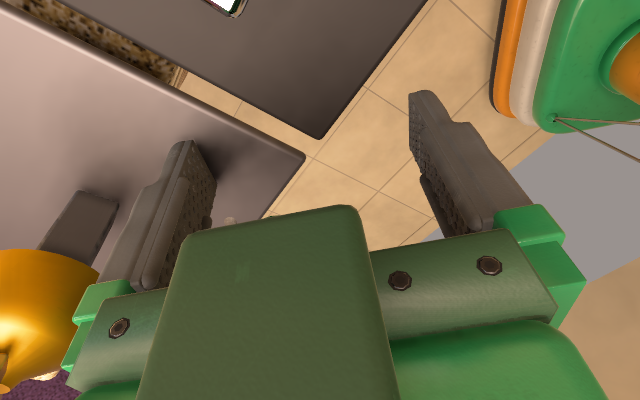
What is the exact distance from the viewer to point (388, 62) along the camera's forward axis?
1068 millimetres

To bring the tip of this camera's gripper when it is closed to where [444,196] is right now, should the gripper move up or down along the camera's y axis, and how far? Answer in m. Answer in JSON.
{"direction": "down", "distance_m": 0.025}

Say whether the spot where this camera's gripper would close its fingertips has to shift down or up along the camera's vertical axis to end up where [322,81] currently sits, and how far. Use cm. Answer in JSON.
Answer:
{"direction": "up", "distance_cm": 2.2}

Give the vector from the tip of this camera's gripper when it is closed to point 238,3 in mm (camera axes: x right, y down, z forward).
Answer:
(-12, -19, -78)

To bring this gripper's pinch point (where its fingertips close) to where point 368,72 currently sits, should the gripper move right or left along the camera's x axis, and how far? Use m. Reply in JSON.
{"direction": "right", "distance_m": 0.027}

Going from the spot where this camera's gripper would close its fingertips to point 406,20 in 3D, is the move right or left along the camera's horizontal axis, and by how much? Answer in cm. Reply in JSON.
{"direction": "right", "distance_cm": 3.9}

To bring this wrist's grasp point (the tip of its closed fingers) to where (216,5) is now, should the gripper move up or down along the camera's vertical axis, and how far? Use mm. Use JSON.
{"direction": "up", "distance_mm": 18}

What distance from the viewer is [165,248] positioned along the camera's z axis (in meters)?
0.107

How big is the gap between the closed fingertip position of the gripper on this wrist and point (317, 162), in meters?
1.164

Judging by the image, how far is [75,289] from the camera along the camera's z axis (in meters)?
0.126

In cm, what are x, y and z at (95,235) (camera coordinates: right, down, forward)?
(-10.3, 1.6, 15.5)

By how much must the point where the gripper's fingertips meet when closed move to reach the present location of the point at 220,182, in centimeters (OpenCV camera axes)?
(-4.3, 1.8, 1.4)

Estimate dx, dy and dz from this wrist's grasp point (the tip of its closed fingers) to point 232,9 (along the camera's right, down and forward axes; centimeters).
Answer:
(-1.3, -1.8, -7.7)

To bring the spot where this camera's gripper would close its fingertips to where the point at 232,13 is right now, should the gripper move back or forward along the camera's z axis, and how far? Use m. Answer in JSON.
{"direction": "back", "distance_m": 0.077}

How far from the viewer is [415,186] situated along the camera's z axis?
1.434 metres

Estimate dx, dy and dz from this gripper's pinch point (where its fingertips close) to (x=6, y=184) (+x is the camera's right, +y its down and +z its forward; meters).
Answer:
(-0.142, 0.019, 0.005)

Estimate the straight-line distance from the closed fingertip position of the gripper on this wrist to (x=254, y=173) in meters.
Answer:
0.031
